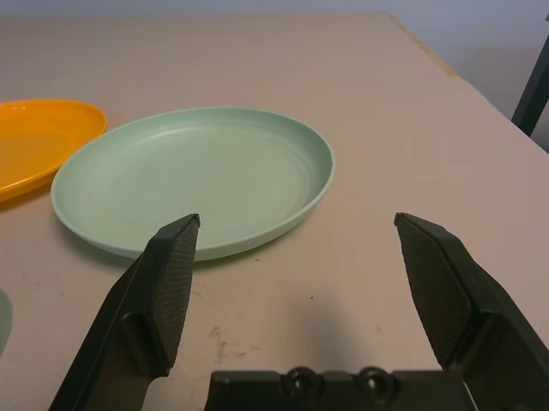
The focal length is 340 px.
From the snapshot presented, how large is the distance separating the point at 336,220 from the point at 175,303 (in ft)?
0.491

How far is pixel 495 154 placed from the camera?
0.298 m

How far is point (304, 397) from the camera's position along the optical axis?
5.9 cm

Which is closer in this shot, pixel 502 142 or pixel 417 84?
pixel 502 142

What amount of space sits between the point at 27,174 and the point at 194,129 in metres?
0.140

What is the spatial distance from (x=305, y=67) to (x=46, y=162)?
0.352m

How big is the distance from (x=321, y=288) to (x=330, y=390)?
12.6 centimetres

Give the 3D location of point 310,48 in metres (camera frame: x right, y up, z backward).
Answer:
(0.066, 0.259, -0.554)

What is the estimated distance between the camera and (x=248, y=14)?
2.495ft

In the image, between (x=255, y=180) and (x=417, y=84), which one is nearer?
(x=255, y=180)

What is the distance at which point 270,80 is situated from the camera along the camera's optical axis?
17.21 inches

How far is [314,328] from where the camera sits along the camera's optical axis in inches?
6.53

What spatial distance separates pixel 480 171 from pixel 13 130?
426 millimetres

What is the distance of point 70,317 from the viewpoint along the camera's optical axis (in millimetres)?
168

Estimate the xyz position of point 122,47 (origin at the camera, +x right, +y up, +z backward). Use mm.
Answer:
(-252, 270, -573)

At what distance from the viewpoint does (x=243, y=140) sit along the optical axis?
303mm

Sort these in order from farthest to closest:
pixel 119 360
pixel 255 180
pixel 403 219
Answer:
pixel 255 180
pixel 403 219
pixel 119 360

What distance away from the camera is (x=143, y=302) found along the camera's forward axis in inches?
3.15

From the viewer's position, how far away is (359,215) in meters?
0.231

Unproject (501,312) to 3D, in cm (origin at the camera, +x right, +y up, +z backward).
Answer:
(5.0, -2.3, -7.2)

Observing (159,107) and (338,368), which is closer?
(338,368)

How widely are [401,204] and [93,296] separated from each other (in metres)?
0.203

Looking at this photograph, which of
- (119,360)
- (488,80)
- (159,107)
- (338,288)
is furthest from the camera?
(488,80)
